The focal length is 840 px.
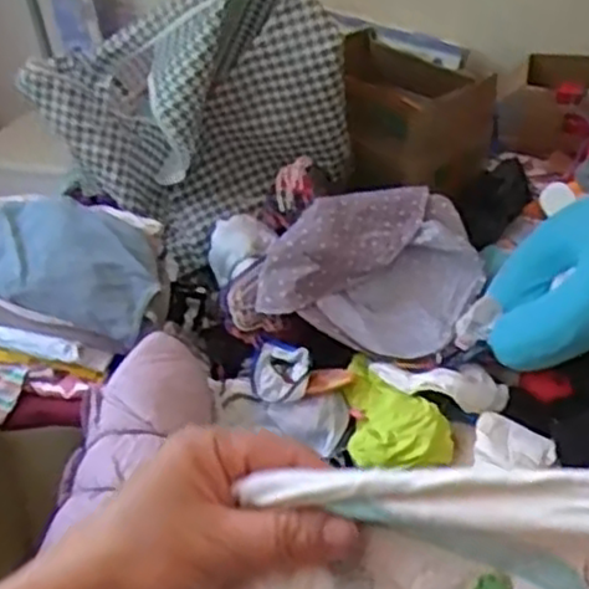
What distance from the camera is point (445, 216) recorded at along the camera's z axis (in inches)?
54.66

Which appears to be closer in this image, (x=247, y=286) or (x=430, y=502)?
(x=430, y=502)

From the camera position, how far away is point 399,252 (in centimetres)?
134.3

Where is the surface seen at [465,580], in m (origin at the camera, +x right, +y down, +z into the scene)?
(0.069, 0.115, 0.333)

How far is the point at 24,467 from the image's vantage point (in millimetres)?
1113

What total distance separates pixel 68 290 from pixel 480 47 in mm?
1045

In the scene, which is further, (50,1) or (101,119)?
(50,1)

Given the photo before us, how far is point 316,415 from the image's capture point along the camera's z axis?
3.922 feet

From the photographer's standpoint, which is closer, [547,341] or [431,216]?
[547,341]

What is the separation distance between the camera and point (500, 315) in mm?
1245

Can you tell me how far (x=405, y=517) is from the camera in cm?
32.0

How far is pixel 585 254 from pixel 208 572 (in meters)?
0.999

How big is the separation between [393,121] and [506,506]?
57.68 inches

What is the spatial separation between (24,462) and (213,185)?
23.29 inches

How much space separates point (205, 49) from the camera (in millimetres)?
1316

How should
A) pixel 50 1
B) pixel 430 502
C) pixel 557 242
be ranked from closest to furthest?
pixel 430 502 → pixel 557 242 → pixel 50 1

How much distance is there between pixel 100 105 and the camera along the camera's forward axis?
4.574ft

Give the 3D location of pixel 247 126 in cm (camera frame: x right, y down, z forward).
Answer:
(-7.7, -28.1, 142.3)

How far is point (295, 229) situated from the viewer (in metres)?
1.311

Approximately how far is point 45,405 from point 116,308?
178 millimetres

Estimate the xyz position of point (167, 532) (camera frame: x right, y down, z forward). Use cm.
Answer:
(-5.1, 9.5, 33.3)

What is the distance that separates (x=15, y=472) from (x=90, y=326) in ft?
0.734

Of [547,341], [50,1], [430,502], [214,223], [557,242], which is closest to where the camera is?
[430,502]
